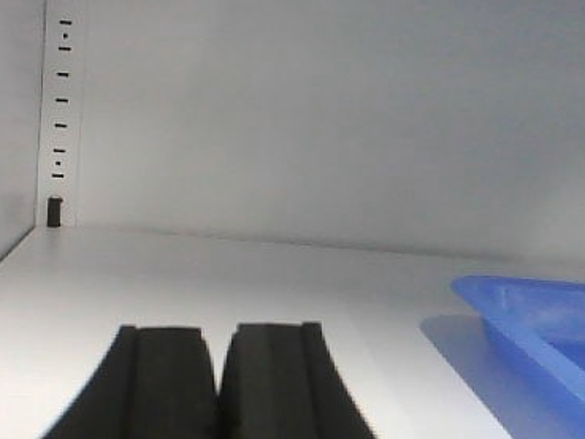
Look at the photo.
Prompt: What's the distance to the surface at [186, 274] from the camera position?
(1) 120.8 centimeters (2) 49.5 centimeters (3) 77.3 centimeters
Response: (2)

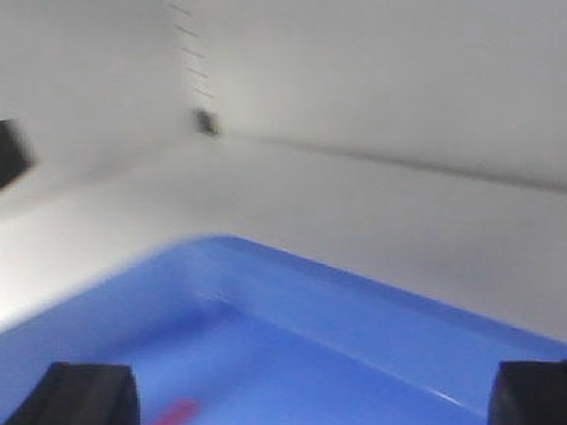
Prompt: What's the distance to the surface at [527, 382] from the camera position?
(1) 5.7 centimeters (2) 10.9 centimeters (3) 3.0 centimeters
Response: (2)

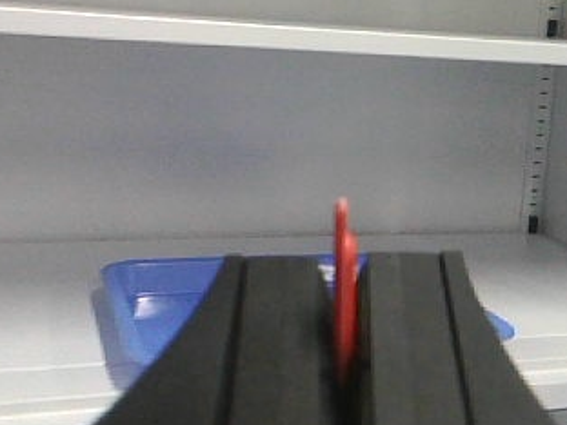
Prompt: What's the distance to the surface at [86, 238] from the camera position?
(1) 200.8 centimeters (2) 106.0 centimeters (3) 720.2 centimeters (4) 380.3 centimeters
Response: (2)

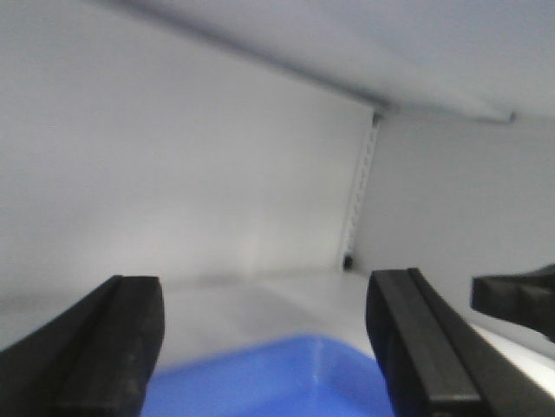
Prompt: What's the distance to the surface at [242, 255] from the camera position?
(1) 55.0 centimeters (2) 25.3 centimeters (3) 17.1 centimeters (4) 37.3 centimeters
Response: (1)

